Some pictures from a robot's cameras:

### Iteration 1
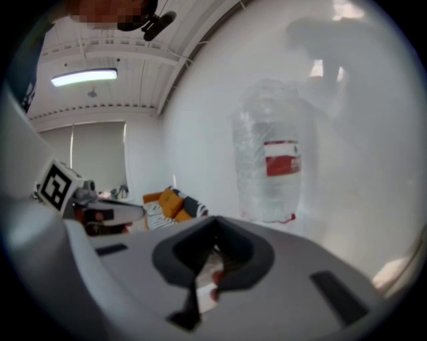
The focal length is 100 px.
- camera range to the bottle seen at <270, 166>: 257 mm
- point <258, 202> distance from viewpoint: 296 mm
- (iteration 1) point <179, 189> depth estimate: 1760 mm
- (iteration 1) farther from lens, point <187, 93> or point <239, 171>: Point <187, 93>

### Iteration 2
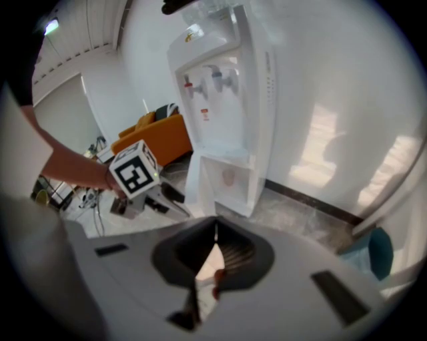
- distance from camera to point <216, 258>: 408 mm
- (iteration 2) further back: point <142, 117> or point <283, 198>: Point <142, 117>

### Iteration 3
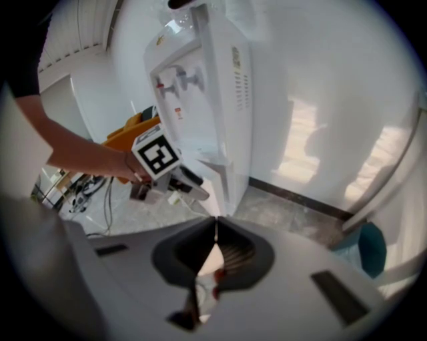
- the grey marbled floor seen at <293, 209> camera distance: 519 mm
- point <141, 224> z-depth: 557 mm
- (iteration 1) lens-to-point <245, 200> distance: 340 mm
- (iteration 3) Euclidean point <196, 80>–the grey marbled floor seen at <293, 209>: 803 mm
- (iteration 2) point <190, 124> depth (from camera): 375 mm
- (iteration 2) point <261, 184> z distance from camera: 525 mm
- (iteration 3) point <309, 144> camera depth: 339 mm
